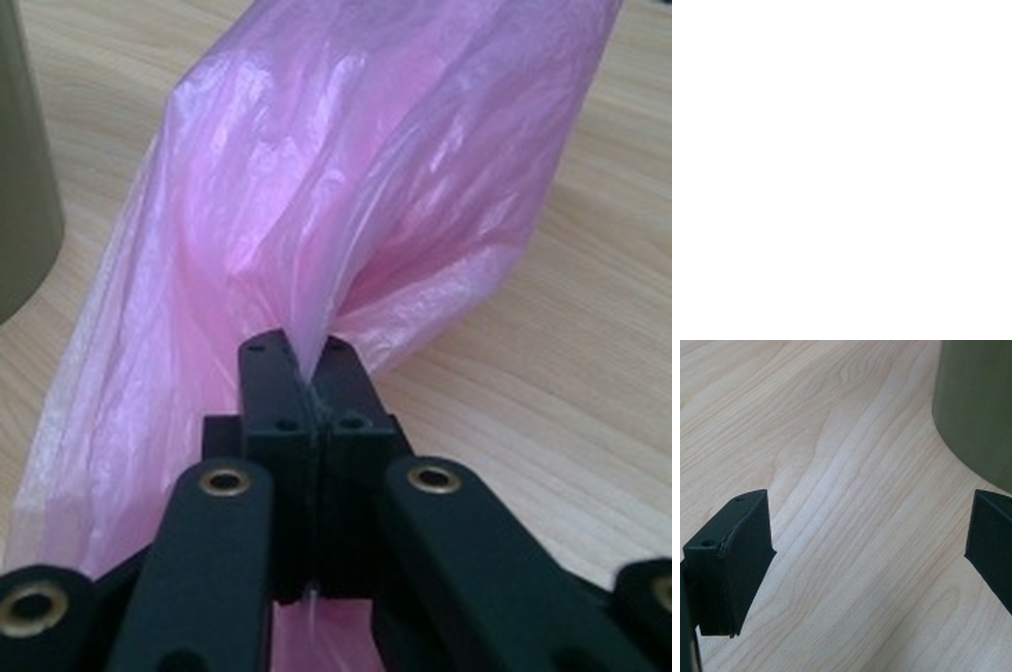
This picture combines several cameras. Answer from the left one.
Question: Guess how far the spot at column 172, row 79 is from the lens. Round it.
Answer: 37 cm

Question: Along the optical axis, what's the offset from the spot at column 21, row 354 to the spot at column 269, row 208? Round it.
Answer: -8 cm

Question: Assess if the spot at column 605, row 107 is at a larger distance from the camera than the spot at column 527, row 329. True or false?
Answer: True

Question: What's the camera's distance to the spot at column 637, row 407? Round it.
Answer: 24 cm

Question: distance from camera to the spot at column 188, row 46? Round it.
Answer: 39 cm

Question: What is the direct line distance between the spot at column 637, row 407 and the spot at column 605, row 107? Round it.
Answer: 20 cm

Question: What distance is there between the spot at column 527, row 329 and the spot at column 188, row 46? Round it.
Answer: 29 cm

